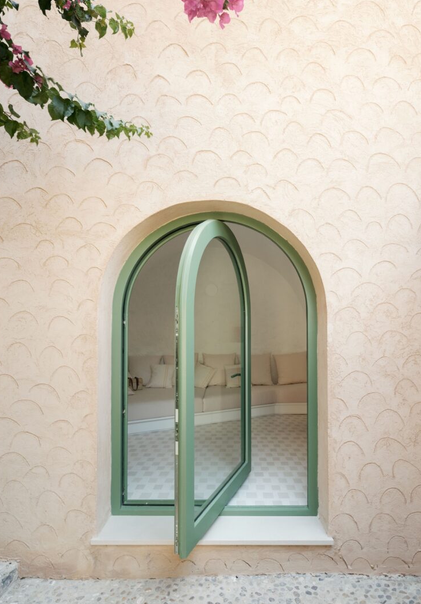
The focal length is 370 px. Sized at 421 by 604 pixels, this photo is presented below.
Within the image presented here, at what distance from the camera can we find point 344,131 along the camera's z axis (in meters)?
1.81

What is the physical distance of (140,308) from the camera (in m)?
5.08

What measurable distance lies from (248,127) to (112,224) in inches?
32.9

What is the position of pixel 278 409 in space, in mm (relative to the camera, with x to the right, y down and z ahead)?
(818, 1285, 4384)

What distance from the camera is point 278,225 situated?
185cm

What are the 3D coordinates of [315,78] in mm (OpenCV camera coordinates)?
(528, -1121, 1810)

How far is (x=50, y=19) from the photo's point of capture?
1823mm

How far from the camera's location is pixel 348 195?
181 cm

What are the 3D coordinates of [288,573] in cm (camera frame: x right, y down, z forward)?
(38, 131, 179)

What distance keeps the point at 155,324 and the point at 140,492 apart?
10.0 ft

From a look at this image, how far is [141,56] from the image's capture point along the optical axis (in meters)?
1.82

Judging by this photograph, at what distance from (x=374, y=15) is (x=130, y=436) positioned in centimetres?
346

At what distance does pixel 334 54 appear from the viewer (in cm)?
181

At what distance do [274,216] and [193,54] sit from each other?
909mm

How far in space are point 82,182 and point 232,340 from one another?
46.4 inches

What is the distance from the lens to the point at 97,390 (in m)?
1.81

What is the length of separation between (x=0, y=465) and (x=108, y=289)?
99cm

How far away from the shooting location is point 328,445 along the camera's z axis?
1.79 metres
